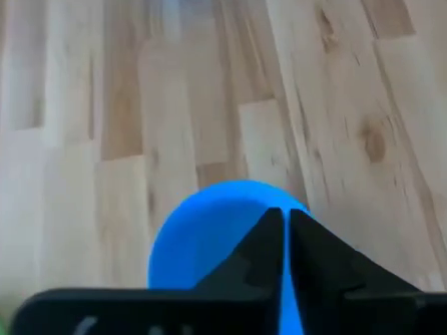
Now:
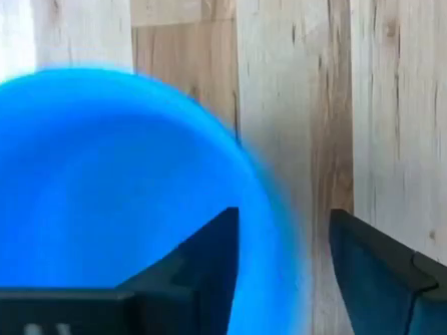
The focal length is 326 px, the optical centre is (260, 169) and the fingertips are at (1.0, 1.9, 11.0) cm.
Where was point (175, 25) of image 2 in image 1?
[216, 163]
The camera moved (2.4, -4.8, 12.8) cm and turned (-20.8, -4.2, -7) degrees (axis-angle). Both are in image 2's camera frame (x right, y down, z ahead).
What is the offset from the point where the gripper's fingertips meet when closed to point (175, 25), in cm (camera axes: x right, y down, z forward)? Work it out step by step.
Match in image 1: (216, 163)
Lens distortion: small
Without the rotation = (216, 163) rotated by (20.8, 4.2, 7) degrees = (247, 35)
Parallax in x = 247 - 175 = 72 px
Pixels from centre = 247 - 260 = -13 px
Depth = (focal length × move right - pixels from centre × move ahead) / parallax = (326 × 2.4 - (-13) × 12.8) / 72 = (782.4 - (-166.4)) / 72 = 948.8 / 72 = 13.2 cm
Right of the camera = (x - centre x) × depth / focal length = (175 - 260) × 13.2 / 326 = -3.4 cm
Down from the camera = (y - centre y) × depth / focal length = (25 - 169) × 13.2 / 326 = -5.8 cm
From the fingertips = (right, down, depth) - fingertips = (-3.4, -5.8, 13.2) - (1.0, 1.9, 11.0) = (-4.4, -7.7, 2.2) cm
Is that point where the fingertips would close? no
